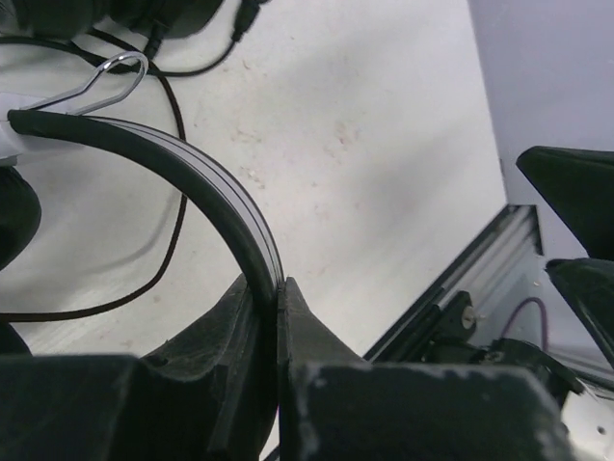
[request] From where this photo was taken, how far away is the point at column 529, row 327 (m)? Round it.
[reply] about 0.71m
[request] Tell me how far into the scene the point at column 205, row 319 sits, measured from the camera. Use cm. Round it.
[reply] about 10cm
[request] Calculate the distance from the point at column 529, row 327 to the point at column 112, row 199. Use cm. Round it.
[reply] about 69cm
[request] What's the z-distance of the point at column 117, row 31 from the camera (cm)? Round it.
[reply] about 26cm
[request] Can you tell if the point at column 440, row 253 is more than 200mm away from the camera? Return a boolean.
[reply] true
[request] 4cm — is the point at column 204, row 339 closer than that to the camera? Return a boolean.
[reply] false
